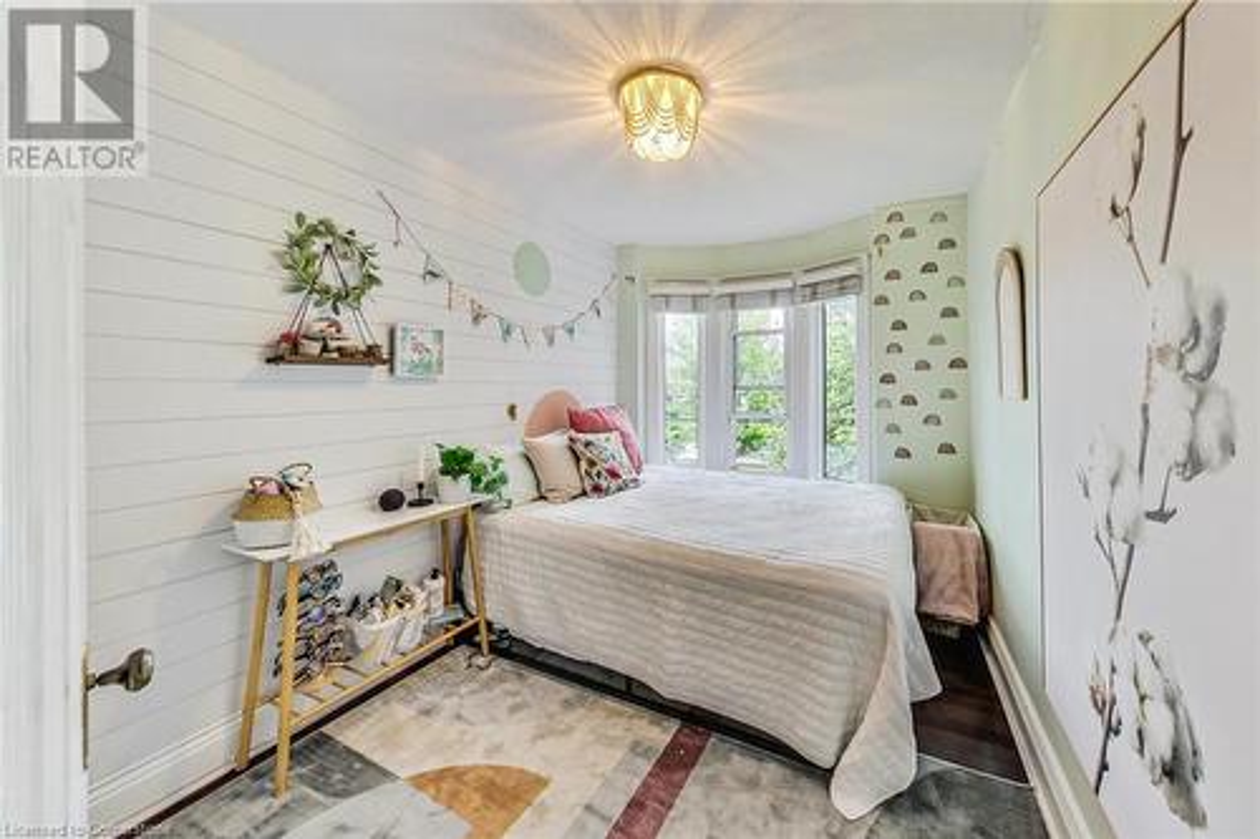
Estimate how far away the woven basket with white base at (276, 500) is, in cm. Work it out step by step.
Endpoints: (235, 506), (321, 505)
Real size ≈ 28.4 cm
Size in pixels = √((321 − 235)² + (506 − 505)²) = 86 px
Focal length ≈ 510 px
Depth = focal length × real size ÷ size in pixels = 510 × 28.4 ÷ 86 = 168.4 cm
